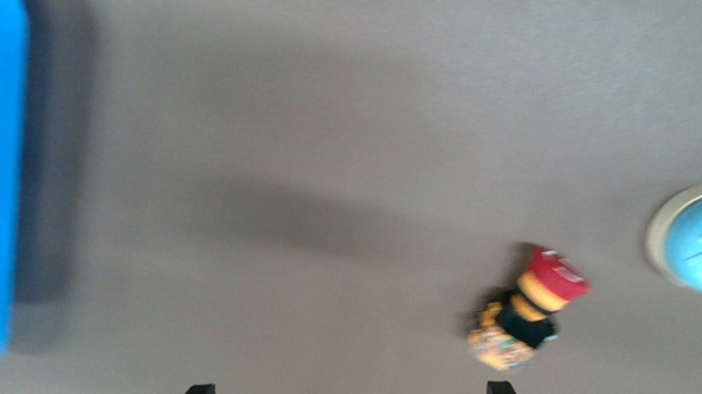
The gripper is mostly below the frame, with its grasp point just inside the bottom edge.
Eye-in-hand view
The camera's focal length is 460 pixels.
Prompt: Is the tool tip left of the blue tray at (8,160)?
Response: no

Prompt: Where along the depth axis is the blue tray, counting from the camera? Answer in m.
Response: 0.246

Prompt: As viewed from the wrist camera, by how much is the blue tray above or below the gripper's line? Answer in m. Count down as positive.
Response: -0.084

